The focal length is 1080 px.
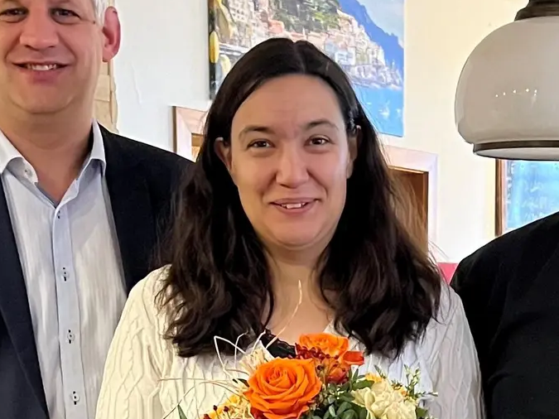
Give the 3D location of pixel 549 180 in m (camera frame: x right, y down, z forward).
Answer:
(1.86, -0.21, 7.29)

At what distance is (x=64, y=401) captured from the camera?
1.65 meters

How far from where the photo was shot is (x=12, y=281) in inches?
64.2

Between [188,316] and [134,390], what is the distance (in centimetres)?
13

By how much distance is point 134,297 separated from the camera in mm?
1593

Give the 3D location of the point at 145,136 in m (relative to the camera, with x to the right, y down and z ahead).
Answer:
(-0.53, -0.29, 4.41)

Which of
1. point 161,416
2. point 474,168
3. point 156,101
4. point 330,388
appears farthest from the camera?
point 474,168

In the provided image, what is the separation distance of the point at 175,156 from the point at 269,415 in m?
0.76

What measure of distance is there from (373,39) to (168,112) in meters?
1.57

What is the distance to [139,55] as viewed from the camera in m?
4.42

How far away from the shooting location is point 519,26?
207 centimetres

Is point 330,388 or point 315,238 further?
point 315,238

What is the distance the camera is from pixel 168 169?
6.13ft

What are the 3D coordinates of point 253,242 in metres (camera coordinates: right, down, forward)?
(-0.04, 0.05, 1.69)

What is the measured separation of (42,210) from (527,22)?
979 millimetres

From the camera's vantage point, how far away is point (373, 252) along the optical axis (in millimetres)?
1679

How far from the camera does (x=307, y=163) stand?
1.55 meters

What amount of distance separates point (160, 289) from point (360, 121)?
41 cm

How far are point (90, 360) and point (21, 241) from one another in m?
0.21

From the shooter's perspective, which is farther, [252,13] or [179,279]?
[252,13]

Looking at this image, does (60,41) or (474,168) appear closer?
(60,41)

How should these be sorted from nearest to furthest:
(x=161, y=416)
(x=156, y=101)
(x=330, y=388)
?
(x=330, y=388), (x=161, y=416), (x=156, y=101)

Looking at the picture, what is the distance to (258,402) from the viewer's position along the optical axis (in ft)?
3.99
